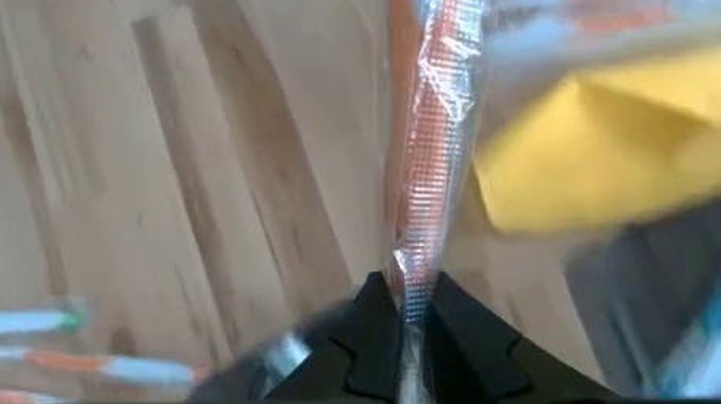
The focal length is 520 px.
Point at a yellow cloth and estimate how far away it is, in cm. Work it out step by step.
Location: (632, 142)
Endpoints: (634, 62), (664, 209)
Apparent size = sqrt((664 - 634)^2 + (209 - 62)^2) = 150 px
Real size ≈ 9.8 cm
Distance from the camera = focal length * real size / apparent size = 520 * 9.8 / 150 = 34.0 cm
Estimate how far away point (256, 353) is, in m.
0.253
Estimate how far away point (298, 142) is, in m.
0.352
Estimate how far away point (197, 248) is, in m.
0.339
